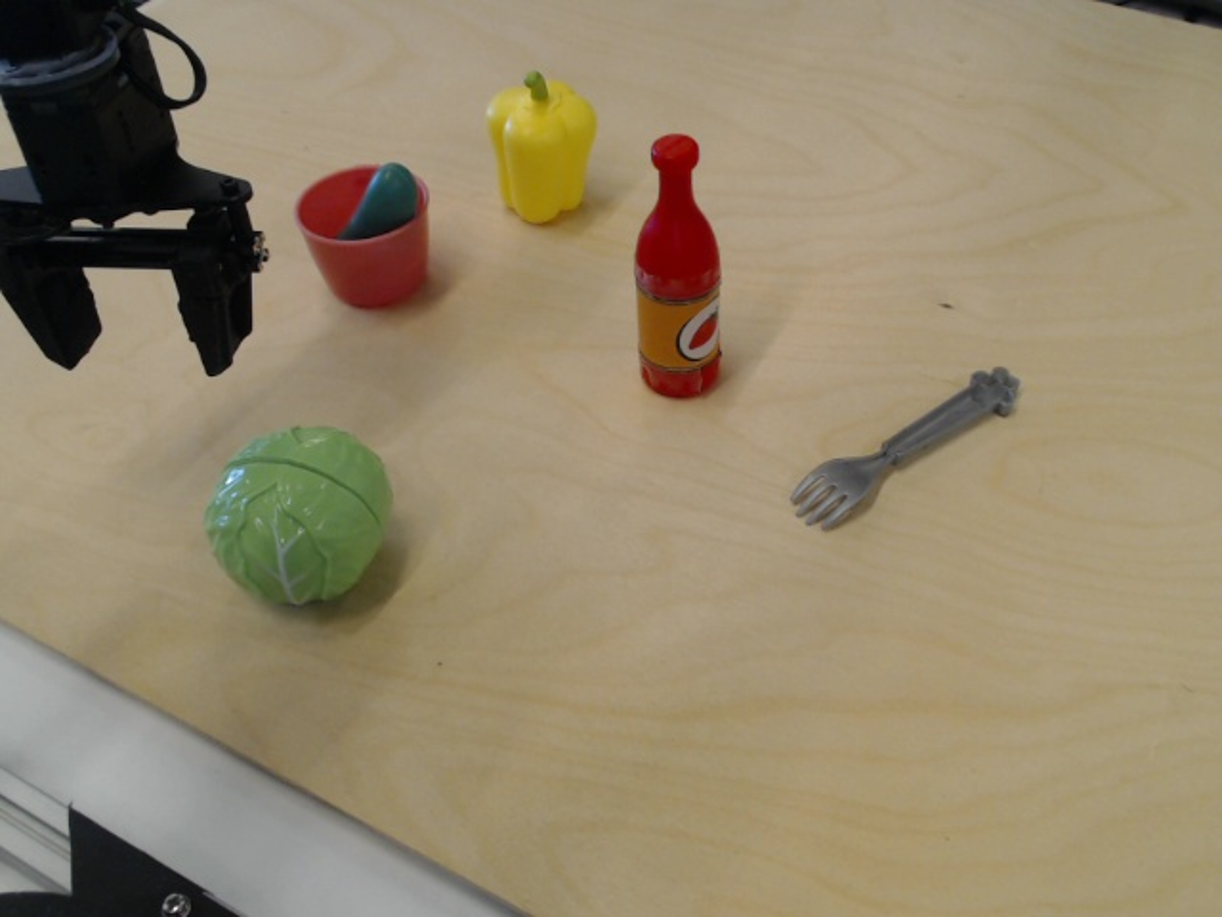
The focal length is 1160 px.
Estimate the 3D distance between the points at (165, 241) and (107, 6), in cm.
7.5
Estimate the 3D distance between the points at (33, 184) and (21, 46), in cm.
4.8
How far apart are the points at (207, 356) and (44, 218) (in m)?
0.071
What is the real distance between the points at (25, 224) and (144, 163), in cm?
4.9
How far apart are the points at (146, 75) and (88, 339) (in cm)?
10.1
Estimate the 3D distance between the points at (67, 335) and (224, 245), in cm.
7.6
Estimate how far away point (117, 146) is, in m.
0.358
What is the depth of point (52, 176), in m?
0.359
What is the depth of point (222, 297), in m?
0.380
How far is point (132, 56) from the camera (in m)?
0.364
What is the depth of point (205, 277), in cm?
37.4
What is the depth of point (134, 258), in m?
0.384
